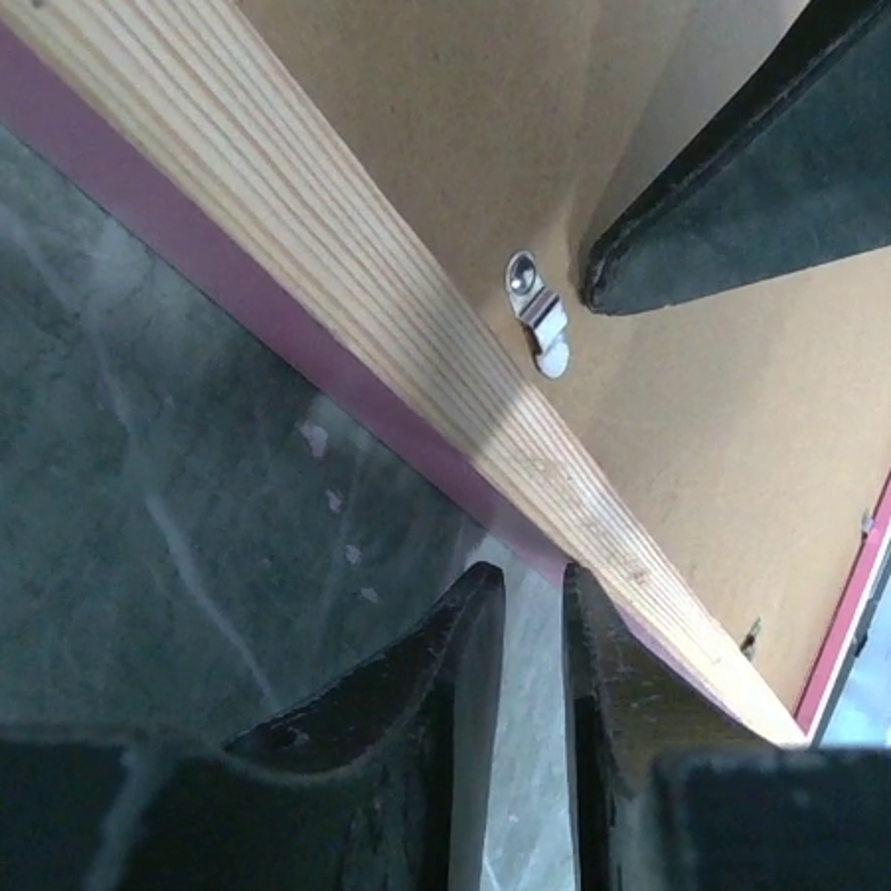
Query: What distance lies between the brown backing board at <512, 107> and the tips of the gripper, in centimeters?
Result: 7.6 centimeters
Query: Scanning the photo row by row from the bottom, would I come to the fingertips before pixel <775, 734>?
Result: no
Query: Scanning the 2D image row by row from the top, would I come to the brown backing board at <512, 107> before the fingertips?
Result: yes
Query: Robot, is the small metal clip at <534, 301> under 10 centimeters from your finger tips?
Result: yes
